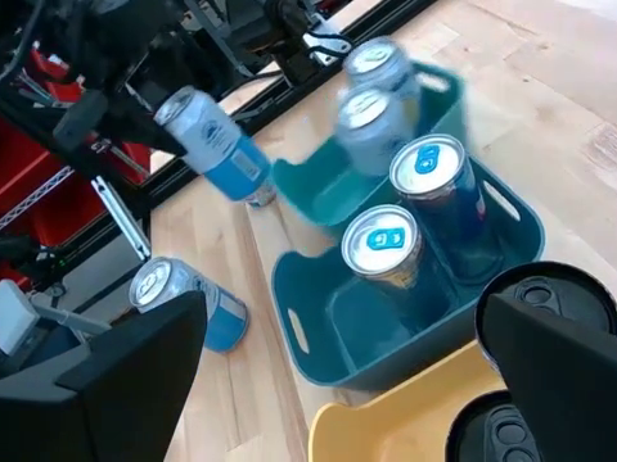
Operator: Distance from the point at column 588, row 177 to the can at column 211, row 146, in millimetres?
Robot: Close to 346 mm.
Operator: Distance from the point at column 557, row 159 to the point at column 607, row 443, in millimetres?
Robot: Close to 381 mm.
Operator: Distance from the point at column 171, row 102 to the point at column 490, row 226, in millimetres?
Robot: Close to 311 mm.
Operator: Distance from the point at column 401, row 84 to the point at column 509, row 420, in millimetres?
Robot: Close to 309 mm.
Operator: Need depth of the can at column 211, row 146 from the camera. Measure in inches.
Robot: Roughly 16.0 in.
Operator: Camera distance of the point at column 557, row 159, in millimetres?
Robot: It's about 386 mm away.
